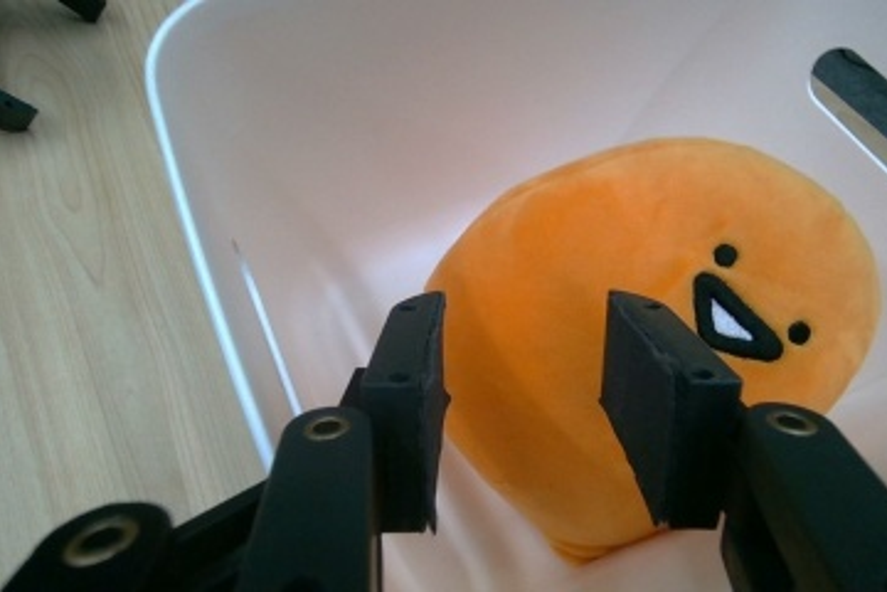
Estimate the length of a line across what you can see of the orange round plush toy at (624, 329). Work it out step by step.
Physical size ≈ 12.6 cm
Edges: (461, 447), (822, 189)
Size in pixels = √((822 - 461)² + (447 - 189)²) = 444 px
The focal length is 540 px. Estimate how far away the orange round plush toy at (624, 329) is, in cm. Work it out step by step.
Depth = focal length · physical size / size in pixels = 540 · 12.6 / 444 = 15.3 cm
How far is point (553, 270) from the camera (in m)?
0.15
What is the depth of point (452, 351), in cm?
16.3
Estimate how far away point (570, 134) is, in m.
0.27
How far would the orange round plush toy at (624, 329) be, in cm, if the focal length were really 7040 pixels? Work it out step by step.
Depth = focal length · physical size / size in pixels = 7040 · 12.6 / 444 = 199.8 cm
